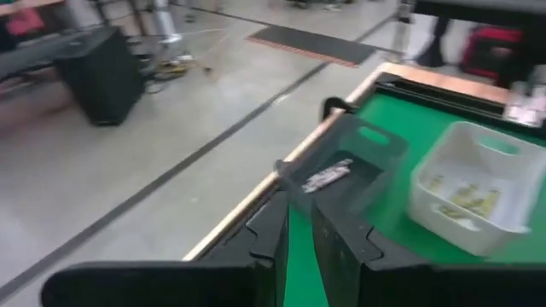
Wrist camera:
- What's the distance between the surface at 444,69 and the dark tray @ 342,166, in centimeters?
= 256.8
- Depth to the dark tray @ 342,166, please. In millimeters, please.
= 513
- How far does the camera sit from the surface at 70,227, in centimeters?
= 147.2
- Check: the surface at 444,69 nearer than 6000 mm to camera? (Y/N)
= Y.
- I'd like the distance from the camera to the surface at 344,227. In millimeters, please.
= 75
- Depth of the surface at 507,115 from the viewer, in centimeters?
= 57.3
